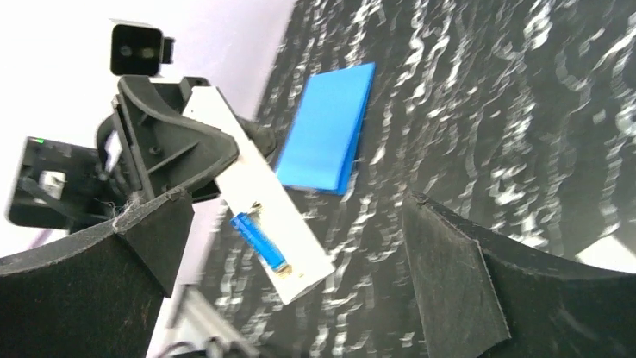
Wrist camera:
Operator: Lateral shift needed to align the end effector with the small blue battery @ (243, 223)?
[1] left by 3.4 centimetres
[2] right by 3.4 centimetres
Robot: [1] left by 3.4 centimetres
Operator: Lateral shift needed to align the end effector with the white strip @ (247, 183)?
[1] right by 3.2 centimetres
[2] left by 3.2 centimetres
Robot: [2] left by 3.2 centimetres
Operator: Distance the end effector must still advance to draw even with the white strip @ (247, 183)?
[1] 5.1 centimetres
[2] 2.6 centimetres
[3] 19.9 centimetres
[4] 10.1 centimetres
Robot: [1] 5.1 centimetres
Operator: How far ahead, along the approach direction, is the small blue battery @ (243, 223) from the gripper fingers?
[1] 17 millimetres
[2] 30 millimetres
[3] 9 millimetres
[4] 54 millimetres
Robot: [2] 30 millimetres
